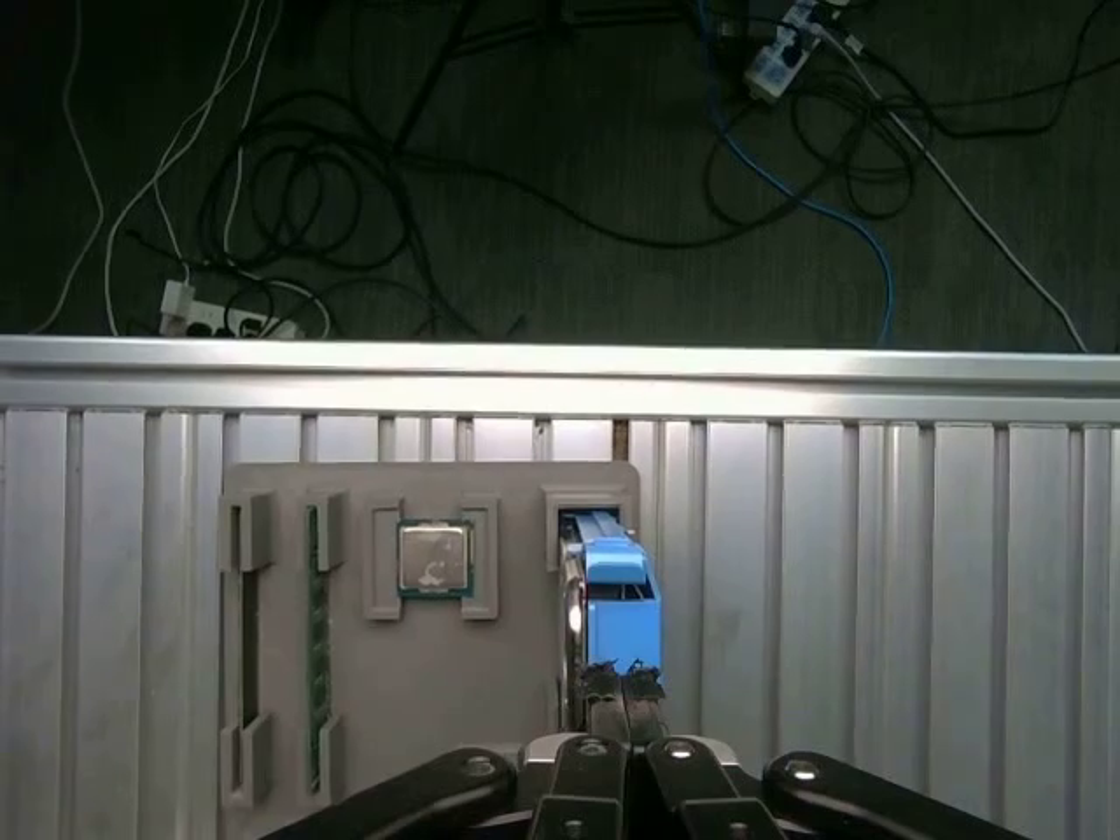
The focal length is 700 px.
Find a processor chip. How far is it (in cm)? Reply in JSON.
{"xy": [433, 550], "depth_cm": 33.1}
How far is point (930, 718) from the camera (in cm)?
35.2
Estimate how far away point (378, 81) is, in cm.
116.4
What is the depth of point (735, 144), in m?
1.166
